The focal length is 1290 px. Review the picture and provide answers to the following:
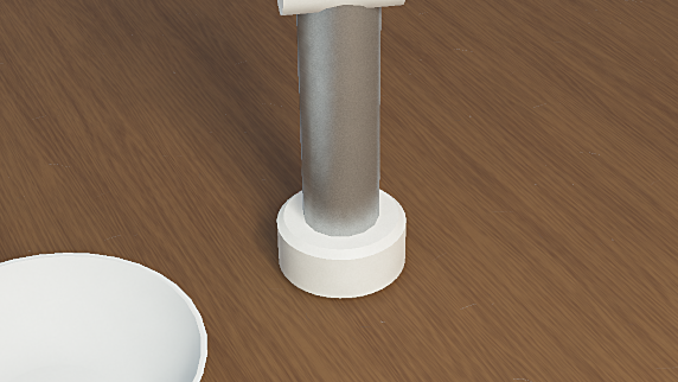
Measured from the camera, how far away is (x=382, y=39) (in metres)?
0.96

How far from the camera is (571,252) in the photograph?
75.1 centimetres

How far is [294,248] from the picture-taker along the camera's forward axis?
0.71m

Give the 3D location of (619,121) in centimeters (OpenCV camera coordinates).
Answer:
(18.5, -4.6, 86.3)

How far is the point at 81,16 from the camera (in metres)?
1.00

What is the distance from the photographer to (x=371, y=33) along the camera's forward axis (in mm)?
643

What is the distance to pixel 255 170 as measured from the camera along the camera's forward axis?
32.38 inches

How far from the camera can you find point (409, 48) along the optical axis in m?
0.95

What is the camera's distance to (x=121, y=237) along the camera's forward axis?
0.77 metres

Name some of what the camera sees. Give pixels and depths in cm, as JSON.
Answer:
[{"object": "bowl", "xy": [48, 368], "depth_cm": 66.9}]

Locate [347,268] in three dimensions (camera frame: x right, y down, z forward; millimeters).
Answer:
(5, 42, 701)

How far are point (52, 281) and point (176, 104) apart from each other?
233 mm
